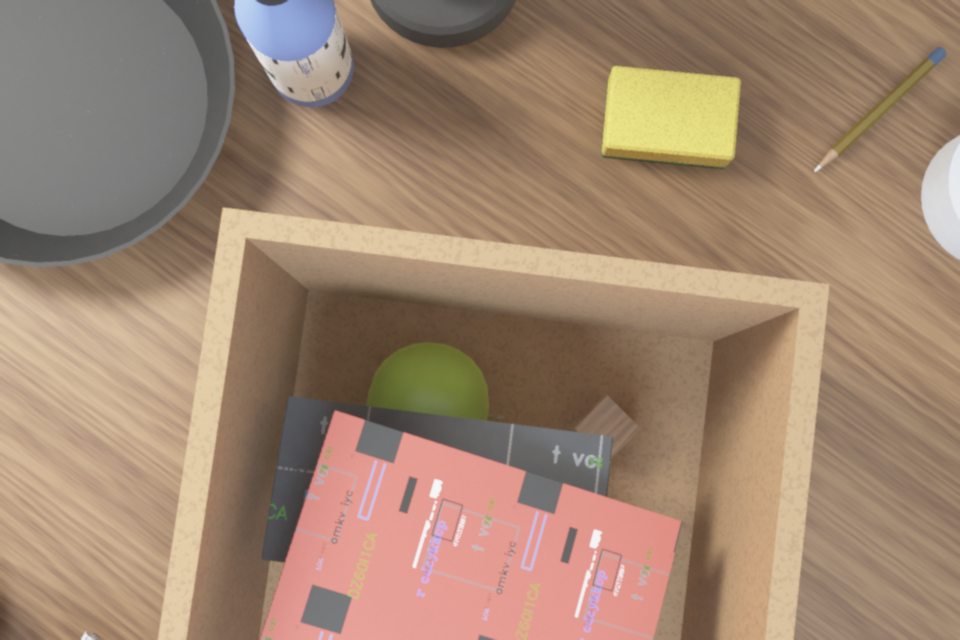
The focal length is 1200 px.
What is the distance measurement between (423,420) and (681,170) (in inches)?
10.63

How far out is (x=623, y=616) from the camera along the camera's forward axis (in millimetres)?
642

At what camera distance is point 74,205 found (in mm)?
808

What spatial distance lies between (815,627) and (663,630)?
0.329 feet

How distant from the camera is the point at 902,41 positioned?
0.823 metres

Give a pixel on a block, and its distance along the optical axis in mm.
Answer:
(608, 423), 765 mm

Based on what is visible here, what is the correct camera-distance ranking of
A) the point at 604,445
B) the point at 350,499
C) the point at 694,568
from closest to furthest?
the point at 350,499, the point at 604,445, the point at 694,568

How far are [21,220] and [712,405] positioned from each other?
47.7 cm

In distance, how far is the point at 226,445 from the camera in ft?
1.985

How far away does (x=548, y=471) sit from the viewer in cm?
66.8

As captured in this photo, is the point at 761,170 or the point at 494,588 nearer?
the point at 494,588

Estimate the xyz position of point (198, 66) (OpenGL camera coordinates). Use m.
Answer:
(-0.192, 0.173, -0.817)

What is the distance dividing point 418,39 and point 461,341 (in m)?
0.206

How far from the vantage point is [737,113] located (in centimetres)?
78.7

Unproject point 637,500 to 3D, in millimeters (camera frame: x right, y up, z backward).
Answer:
(104, -119, -791)

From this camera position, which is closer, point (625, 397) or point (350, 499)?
point (350, 499)

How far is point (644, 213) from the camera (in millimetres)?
812

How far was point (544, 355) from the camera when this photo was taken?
2.624 feet
